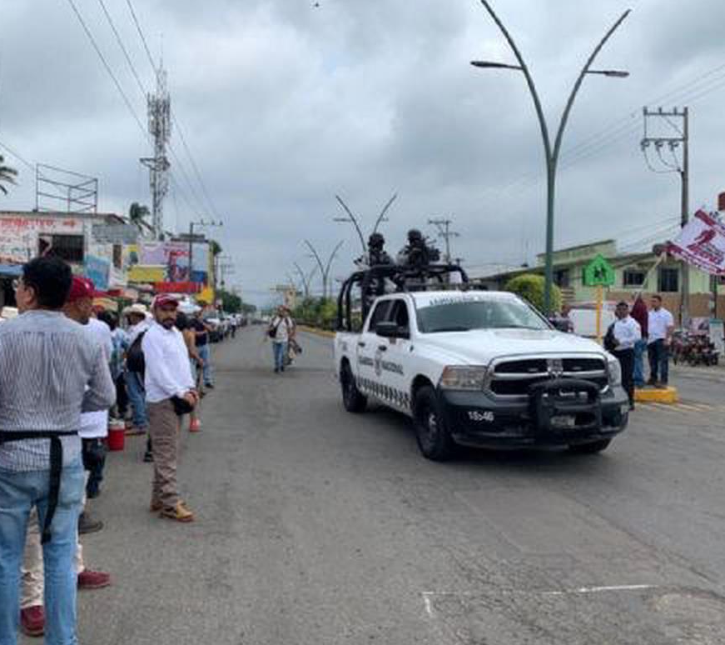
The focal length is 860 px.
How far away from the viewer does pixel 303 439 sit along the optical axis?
1093cm

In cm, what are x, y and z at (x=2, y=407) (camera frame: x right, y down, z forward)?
(-152, 36, 363)

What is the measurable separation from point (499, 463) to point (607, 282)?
9.14m

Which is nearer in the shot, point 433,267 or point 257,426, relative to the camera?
point 257,426

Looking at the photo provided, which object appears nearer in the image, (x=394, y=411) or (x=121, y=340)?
(x=121, y=340)

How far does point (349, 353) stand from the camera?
44.0 feet

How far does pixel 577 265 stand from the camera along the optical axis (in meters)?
59.2

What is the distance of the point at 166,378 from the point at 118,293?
74.1 feet

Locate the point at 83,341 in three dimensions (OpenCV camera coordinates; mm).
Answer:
(-1230, 83, 3802)

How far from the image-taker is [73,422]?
3.76 metres

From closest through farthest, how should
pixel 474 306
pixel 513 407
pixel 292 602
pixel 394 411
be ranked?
pixel 292 602
pixel 513 407
pixel 474 306
pixel 394 411

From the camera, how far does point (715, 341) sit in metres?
30.3

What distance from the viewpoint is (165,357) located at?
22.0 feet

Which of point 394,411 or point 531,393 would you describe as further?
point 394,411

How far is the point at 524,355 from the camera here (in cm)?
848

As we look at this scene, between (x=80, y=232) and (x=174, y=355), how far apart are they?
1544 inches

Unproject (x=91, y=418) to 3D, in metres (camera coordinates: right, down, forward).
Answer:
(-1.68, 0.60, 5.37)

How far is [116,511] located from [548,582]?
3.63 m

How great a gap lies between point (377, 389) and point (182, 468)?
3487mm

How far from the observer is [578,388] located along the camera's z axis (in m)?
8.41

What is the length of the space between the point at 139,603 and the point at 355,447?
5.53 metres

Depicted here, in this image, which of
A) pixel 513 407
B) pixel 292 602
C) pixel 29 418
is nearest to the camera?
pixel 29 418

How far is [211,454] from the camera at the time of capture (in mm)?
9824
